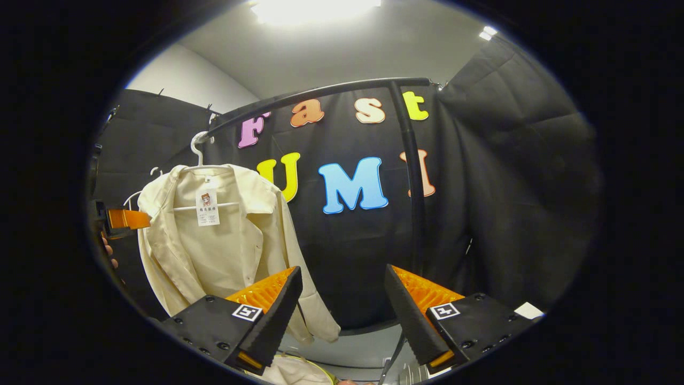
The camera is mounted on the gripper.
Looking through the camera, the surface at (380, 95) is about 103.3 centimetres away.
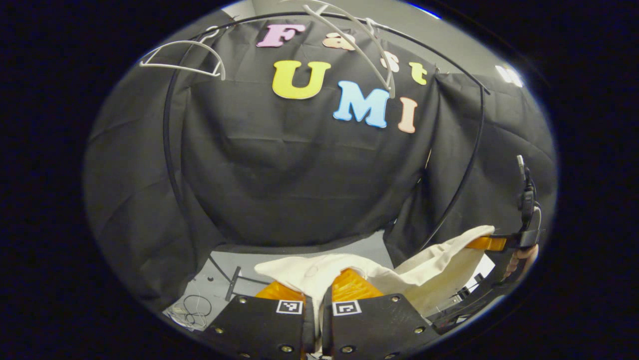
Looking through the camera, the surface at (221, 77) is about 58.6 centimetres away.
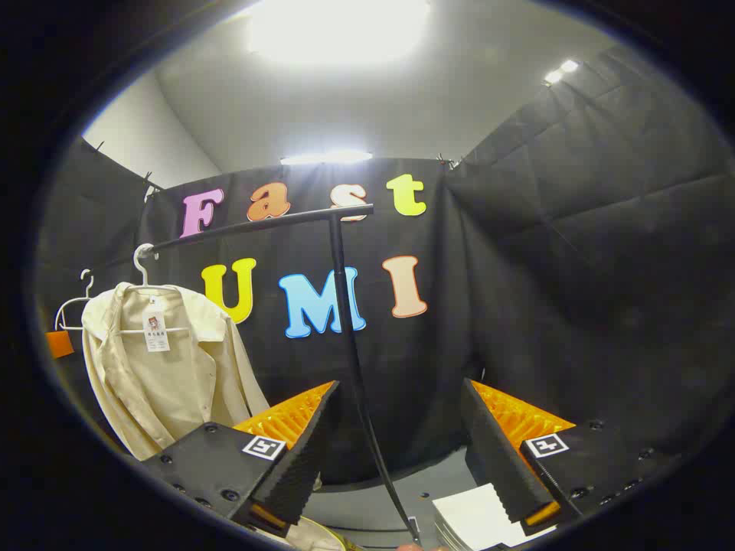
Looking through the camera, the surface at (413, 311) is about 118.0 centimetres away.
